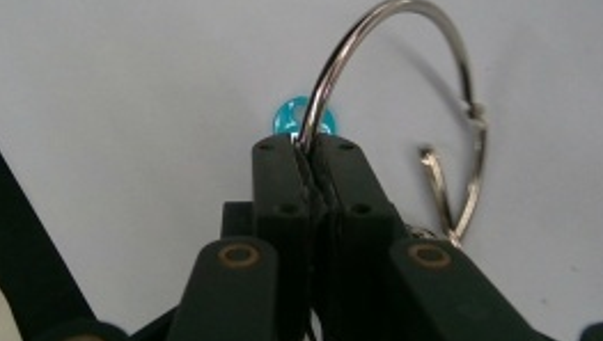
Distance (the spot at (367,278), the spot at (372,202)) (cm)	1.2
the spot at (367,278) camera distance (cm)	7.9
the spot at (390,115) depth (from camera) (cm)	17.3
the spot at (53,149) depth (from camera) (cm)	20.2
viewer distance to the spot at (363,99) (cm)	17.5
